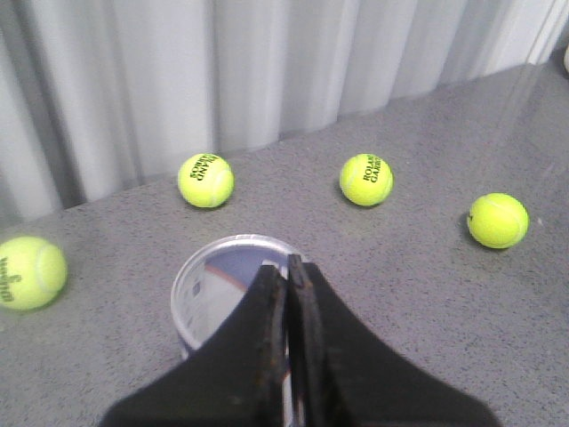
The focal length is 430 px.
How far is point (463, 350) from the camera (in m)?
0.435
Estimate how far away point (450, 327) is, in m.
0.453
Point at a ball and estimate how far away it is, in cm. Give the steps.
Position in the image: (32, 262)
Edge pixels: (33, 237), (33, 308)
Span in pixels = 308 - 237 = 71 px
True span ~ 6.5 cm
Depth = focal length * true span / span in pixels = 430 * 6.5 / 71 = 39.4 cm
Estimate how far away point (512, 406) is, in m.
0.397
